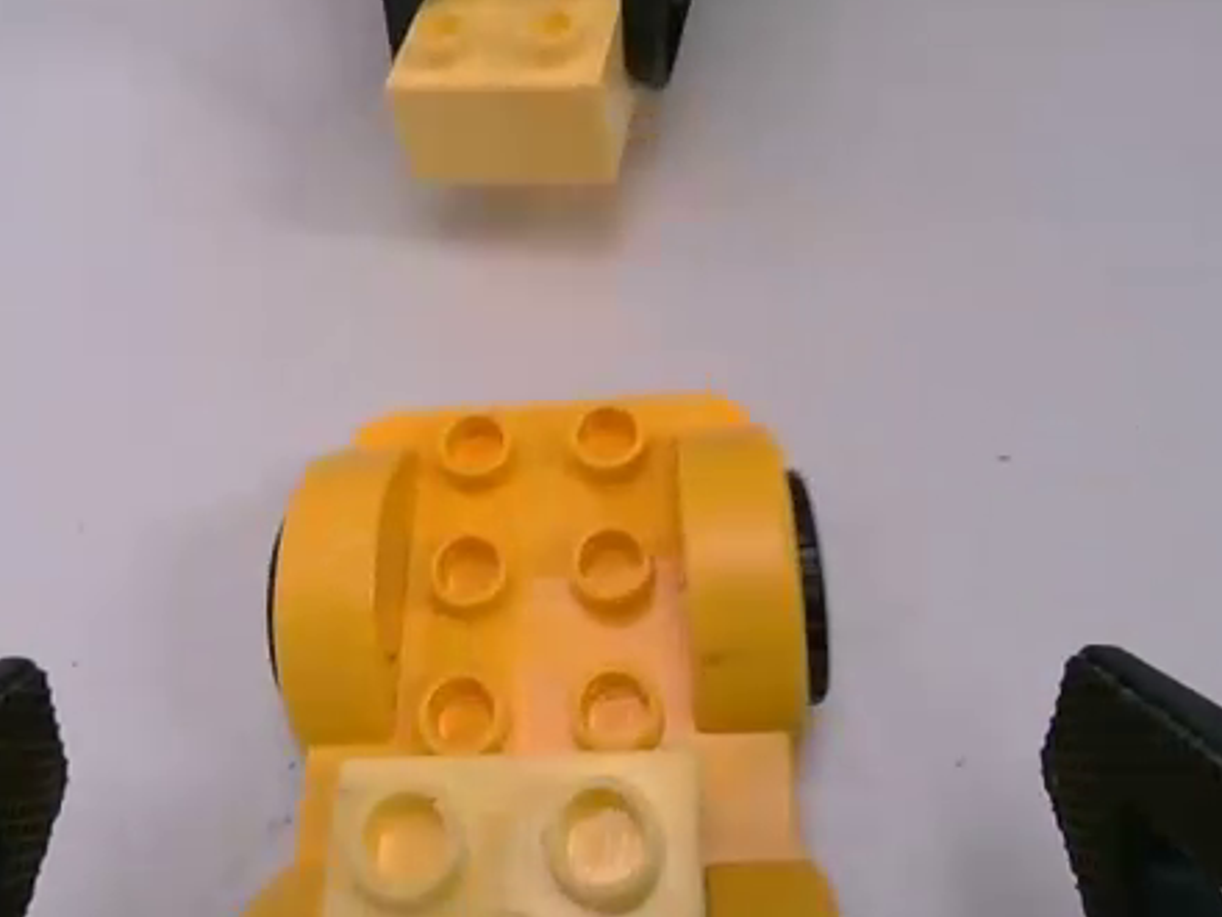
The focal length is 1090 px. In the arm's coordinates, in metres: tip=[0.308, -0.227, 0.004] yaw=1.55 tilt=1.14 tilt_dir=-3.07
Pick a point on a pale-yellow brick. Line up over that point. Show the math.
Pale-yellow brick: pixel (509, 893)
Where the gripper would land: (565, 730)
Error right in the picture ≈ -0.005 m
Error up in the picture ≈ -0.014 m
Picture right, in the arm's axes = (cos(yaw), sin(yaw)) = (cos(1.55), sin(1.55)) = (0.021, 1.000)
Picture up, in the arm's axes = (-sin(yaw), cos(yaw)) = (-1.000, 0.021)
Move = error right × picture right + error up × picture up = -0.005 × (0.021, 1.000) + (-0.014) × (-1.000, 0.021) = (0.014, -0.005) m
Target = tip + move = (0.308, -0.227) + (0.014, -0.005) = (0.322, -0.232) m
Distance to move = √(0.014² + (-0.005)²) = 0.015 m
Lined up before the move (within 0.02 m)? 0.015 < 0.02, so yes
